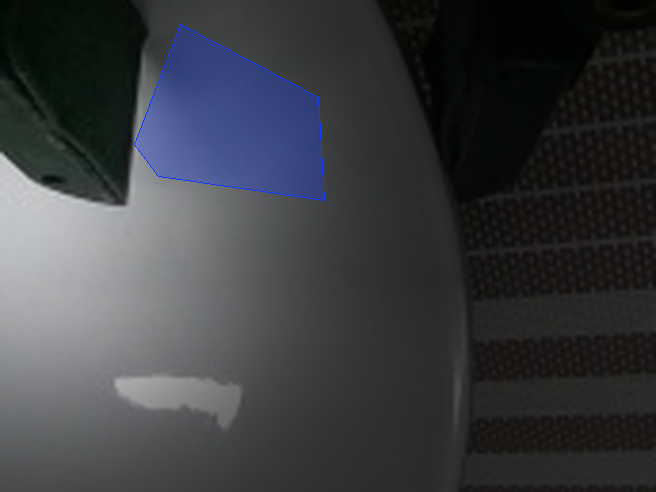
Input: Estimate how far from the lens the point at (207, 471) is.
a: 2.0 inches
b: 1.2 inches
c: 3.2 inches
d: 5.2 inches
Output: d: 5.2 inches
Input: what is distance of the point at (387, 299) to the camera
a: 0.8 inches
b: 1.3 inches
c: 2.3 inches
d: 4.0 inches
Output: d: 4.0 inches
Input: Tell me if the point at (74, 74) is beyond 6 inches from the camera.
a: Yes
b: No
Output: b: No
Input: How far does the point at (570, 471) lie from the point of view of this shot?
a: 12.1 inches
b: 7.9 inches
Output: b: 7.9 inches
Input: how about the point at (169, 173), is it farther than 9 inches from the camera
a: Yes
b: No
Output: b: No
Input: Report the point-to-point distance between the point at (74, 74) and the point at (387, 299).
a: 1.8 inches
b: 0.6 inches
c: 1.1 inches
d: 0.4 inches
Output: a: 1.8 inches
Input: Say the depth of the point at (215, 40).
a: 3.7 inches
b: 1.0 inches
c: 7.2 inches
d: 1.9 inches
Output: a: 3.7 inches
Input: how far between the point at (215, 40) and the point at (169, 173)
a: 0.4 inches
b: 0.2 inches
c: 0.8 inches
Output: c: 0.8 inches
